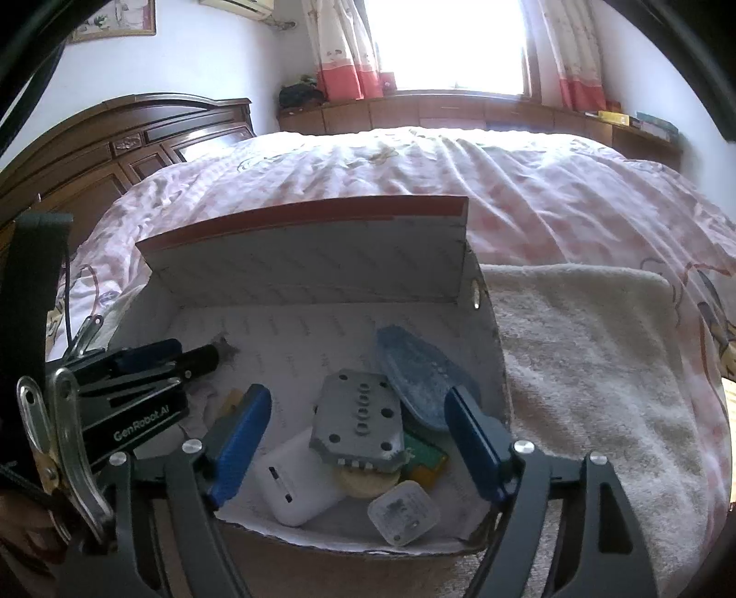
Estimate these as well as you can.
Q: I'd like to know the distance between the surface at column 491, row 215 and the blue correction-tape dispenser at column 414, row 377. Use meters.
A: 0.216 meters.
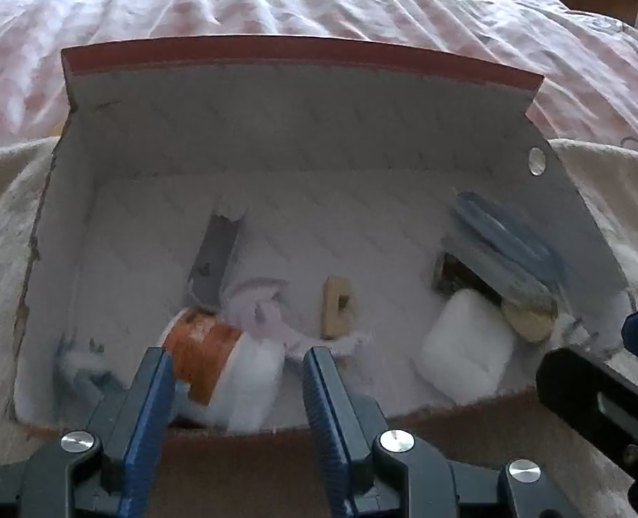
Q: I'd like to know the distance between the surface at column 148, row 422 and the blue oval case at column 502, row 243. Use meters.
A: 0.213 meters.
